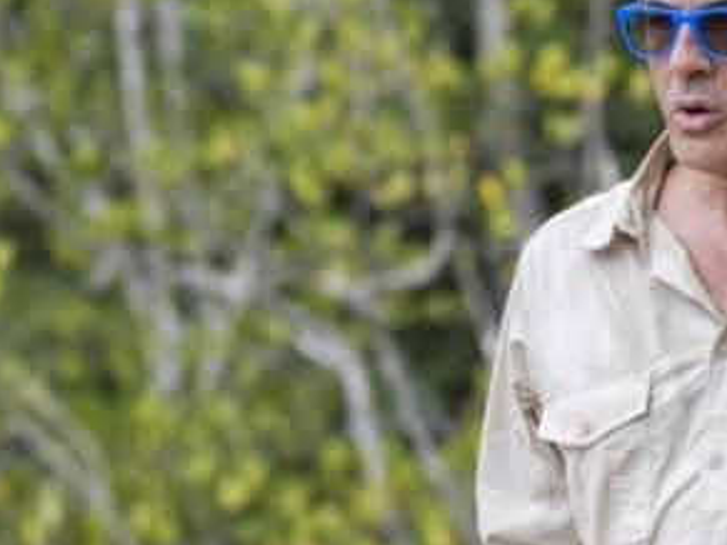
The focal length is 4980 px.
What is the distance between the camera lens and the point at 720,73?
5.50 metres

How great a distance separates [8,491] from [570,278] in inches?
606

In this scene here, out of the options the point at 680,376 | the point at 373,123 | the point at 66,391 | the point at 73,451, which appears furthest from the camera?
the point at 66,391

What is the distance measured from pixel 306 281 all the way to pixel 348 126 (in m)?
1.24

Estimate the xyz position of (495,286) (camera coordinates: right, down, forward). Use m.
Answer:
(0.72, 0.07, 27.16)

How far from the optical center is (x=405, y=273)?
17.8m

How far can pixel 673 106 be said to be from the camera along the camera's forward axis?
5554 mm

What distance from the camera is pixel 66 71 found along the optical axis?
19.6m

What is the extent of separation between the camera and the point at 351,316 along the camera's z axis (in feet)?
70.2

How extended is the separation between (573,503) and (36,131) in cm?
1381

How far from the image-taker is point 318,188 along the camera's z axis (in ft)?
57.6

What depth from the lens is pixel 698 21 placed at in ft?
17.9

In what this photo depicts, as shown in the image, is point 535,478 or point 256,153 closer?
point 535,478

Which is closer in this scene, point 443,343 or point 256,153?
point 256,153

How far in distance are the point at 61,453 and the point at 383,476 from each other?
247cm

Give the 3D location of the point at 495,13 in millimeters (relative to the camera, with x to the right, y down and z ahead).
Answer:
(640, -1250, 24102)

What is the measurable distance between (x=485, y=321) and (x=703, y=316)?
47.9 feet

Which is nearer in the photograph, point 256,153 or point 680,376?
point 680,376

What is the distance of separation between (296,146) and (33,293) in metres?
10.4

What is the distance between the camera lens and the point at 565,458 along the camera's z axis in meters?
5.86

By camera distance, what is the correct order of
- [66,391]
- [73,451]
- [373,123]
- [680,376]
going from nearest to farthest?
[680,376], [373,123], [73,451], [66,391]

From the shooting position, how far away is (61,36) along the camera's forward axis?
68.4 feet

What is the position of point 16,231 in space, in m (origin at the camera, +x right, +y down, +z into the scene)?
(-2.15, -0.25, 30.89)
